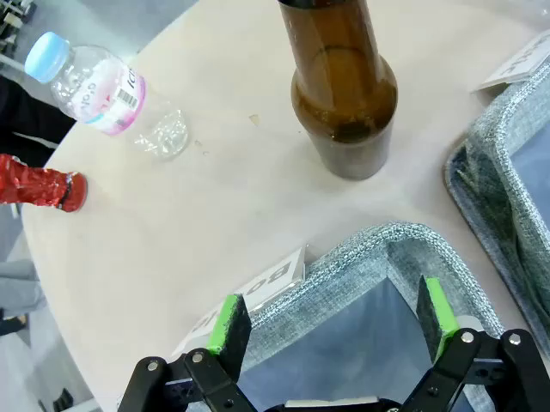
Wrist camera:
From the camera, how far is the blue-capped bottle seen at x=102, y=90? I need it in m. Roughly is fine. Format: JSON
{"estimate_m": 0.18}
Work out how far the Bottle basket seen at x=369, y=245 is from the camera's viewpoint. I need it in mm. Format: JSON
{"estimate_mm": 157}
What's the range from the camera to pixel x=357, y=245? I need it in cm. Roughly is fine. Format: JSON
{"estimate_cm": 16}
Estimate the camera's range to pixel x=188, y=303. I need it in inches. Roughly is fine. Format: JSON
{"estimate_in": 11}
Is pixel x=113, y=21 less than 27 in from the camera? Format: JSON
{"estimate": false}
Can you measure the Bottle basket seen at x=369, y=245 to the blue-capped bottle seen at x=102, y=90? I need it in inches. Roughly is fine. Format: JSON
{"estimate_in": 8}
